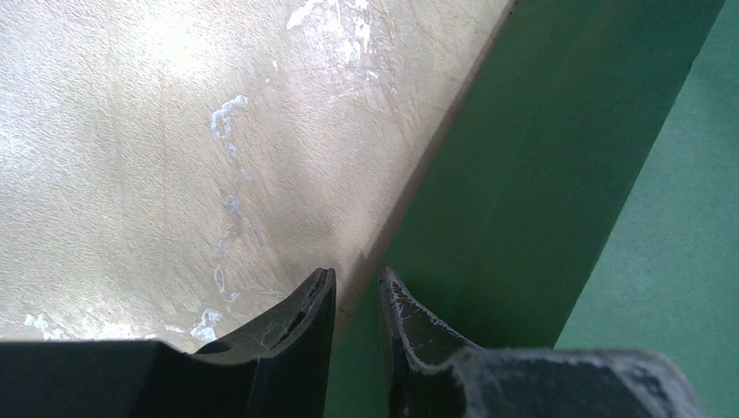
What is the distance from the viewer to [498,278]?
125 millimetres

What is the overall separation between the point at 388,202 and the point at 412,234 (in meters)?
0.020

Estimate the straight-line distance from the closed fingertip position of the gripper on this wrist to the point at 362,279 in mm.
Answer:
36

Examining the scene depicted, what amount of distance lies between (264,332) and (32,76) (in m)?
0.111

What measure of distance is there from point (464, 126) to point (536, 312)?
93 millimetres

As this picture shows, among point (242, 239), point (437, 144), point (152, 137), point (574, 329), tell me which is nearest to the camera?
point (574, 329)

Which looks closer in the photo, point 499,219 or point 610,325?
point 610,325

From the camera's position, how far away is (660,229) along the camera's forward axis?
10.8cm

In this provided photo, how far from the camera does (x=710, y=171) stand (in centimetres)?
11.1

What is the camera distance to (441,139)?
7.16 inches

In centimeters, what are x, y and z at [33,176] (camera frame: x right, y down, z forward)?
(-11.1, -1.2, 12.0)

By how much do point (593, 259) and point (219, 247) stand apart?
0.132 metres

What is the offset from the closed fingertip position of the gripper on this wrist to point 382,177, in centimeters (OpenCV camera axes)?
(1.1, -4.0, 2.5)

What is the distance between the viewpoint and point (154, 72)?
0.128 m

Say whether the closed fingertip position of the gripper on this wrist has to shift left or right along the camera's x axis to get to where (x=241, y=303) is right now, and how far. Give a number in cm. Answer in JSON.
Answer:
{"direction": "left", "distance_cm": 5.0}

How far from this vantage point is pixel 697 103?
0.105m

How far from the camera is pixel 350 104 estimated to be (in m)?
0.159

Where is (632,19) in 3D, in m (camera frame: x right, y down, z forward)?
(0.085, -0.064, 0.123)

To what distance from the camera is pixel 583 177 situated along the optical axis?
4.54 inches

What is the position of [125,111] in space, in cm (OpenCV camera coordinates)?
(-8.5, -3.4, 12.7)

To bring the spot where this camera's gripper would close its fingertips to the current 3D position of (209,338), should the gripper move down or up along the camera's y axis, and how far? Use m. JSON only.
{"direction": "down", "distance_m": 0.029}

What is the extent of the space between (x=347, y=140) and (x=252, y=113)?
0.132ft

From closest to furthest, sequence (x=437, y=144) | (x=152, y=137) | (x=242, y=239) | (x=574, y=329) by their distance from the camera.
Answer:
(x=574, y=329) < (x=152, y=137) < (x=242, y=239) < (x=437, y=144)

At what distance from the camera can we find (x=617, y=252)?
4.09 inches

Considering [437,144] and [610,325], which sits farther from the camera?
[437,144]

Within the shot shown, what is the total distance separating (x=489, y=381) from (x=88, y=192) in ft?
0.482

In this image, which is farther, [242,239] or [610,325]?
[242,239]
